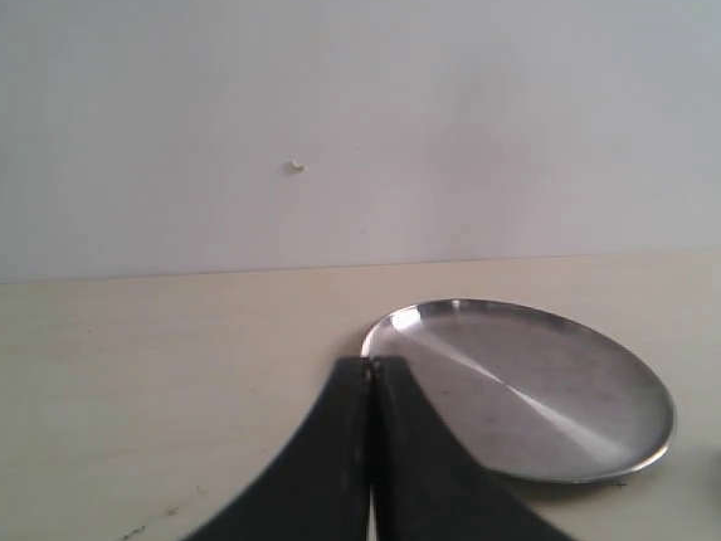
camera range to the plate @ column 527, row 391: 54 cm.
the surface at column 665, row 9 to the plate @ column 527, row 391 dist: 51 cm.
distance from camera to the surface at column 646, row 408: 51 cm.
distance between the surface at column 262, row 267 and the surface at column 697, row 145: 60 cm.
the surface at column 274, row 244 z distance from camera: 73 cm.
